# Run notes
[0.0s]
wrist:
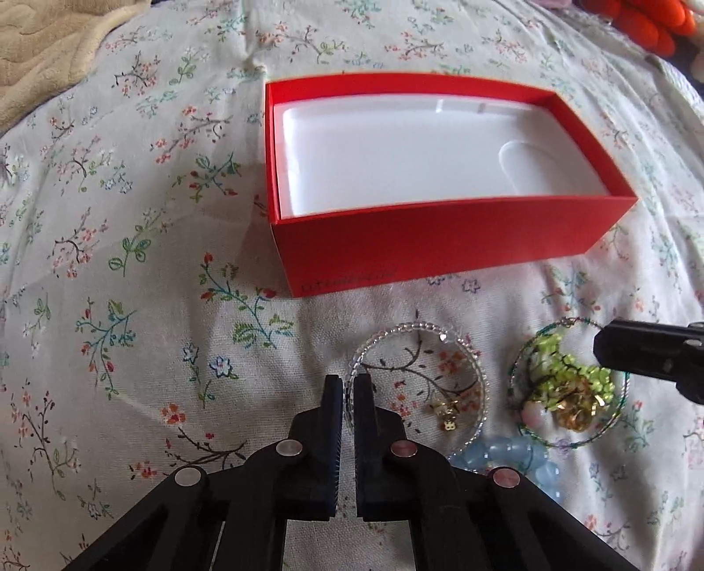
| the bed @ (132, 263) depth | 5.7 inches |
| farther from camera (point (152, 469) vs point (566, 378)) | Point (566, 378) |
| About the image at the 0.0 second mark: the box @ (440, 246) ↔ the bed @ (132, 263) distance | 6.1 inches |
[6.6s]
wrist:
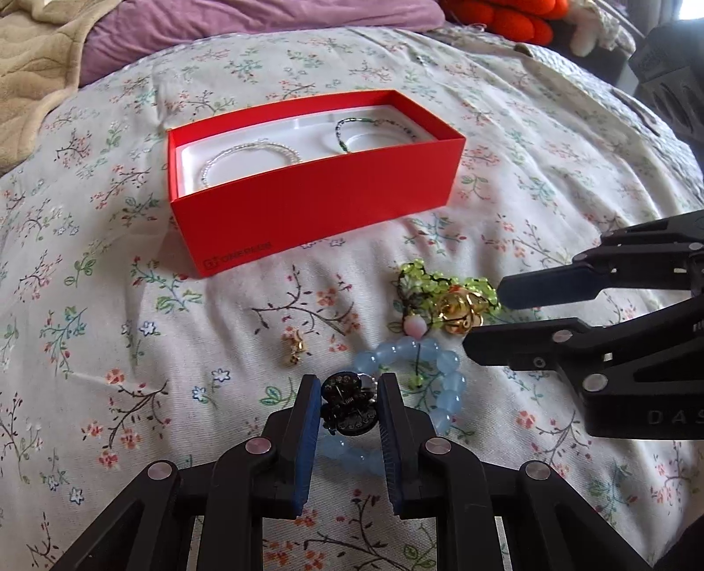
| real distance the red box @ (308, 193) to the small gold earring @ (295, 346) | 3.2 inches |
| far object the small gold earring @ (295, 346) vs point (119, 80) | Point (119, 80) |
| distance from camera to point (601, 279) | 4.6 inches |
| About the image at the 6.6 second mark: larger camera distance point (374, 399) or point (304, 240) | Point (304, 240) |
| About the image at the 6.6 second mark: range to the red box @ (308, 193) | 6.6 inches |
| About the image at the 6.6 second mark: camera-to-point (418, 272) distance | 7.3 inches |
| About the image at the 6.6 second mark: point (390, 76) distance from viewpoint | 14.0 inches |
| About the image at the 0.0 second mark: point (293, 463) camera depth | 2.8 inches |
